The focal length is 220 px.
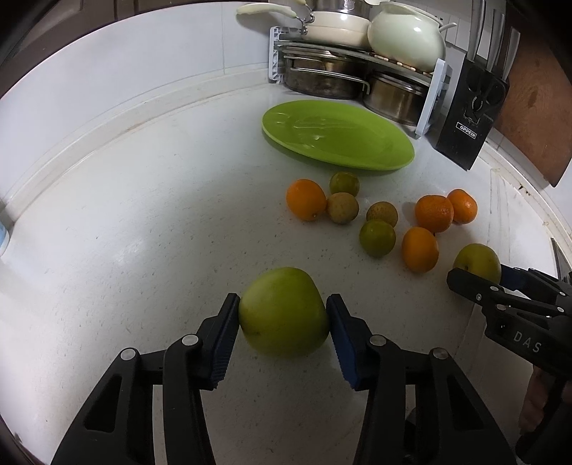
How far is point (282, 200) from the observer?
200 mm

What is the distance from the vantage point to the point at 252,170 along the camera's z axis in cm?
22.6

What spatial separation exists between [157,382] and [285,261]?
0.120 m

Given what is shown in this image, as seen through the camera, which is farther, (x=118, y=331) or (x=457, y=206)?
(x=457, y=206)

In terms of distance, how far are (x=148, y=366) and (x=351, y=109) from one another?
1.401 feet

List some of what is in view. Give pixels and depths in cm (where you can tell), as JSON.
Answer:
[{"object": "green apple", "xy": [284, 317], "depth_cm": 9.3}, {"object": "wooden cutting board", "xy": [529, 107]}]

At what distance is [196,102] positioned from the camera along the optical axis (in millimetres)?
384

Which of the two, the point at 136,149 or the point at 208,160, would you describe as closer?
the point at 208,160

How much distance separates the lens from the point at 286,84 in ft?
1.442

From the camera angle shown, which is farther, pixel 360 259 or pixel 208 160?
pixel 208 160

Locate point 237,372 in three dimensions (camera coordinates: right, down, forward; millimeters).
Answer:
(-28, 78, 116)

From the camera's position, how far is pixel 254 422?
97 millimetres

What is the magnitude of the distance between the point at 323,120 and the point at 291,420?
0.374 meters

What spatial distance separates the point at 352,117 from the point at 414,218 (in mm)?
229

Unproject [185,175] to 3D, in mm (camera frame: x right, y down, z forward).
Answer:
(-110, -76, 221)

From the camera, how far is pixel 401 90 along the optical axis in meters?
0.306

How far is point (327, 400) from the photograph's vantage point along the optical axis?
0.106 metres

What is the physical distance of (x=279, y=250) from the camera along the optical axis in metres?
0.169
